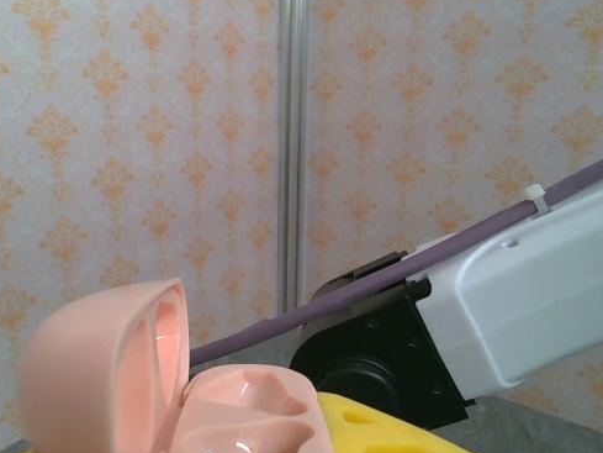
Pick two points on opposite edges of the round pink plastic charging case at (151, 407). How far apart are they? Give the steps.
True size ≈ 4.0 cm
Endpoints: (19, 407), (317, 407)
Size in the image = 317 - 19 = 298 px
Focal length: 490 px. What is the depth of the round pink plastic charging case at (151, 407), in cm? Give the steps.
Depth = focal length × true size / size in the image = 490 × 4.0 / 298 = 6.6 cm
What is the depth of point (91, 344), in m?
0.056
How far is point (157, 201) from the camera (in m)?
0.658
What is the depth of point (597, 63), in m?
0.552
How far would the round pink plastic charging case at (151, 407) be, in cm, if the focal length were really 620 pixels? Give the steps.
Depth = focal length × true size / size in the image = 620 × 4.0 / 298 = 8.3 cm
